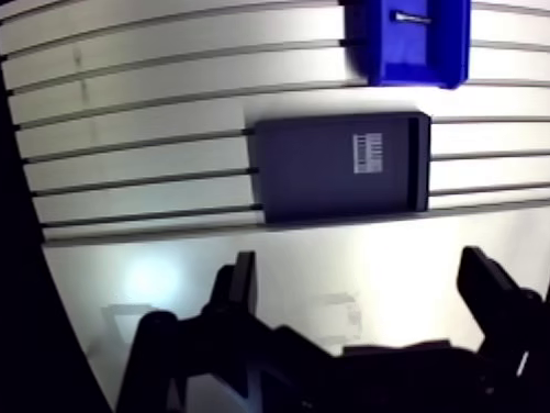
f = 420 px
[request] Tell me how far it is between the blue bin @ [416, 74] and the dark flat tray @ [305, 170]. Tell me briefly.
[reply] Around 18.0 cm, point to point.
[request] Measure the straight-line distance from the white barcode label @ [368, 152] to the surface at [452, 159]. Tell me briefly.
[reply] Just about 12.1 cm.
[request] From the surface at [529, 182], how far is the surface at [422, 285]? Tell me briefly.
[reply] Somewhere around 22.2 cm.
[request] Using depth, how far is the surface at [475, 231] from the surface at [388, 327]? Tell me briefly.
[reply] Roughly 19.7 cm in a straight line.
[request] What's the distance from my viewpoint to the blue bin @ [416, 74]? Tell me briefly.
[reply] Around 45.7 cm.
